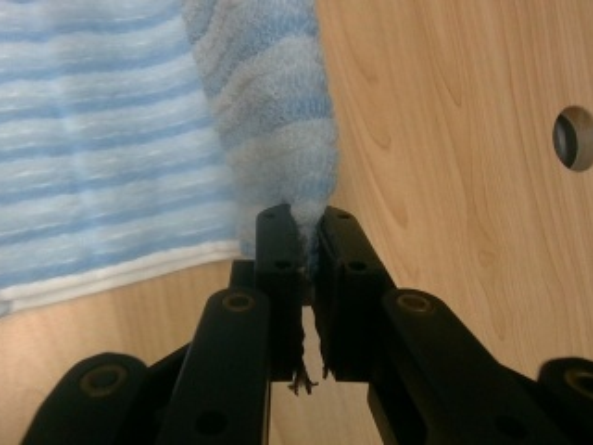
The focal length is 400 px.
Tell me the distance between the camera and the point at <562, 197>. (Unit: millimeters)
315mm
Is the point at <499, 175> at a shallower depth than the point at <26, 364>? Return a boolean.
false
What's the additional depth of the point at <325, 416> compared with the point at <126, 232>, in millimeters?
42mm
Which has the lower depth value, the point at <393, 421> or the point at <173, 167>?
the point at <393, 421>
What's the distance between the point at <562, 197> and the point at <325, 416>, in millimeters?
236mm
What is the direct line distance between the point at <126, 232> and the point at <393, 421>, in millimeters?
168mm
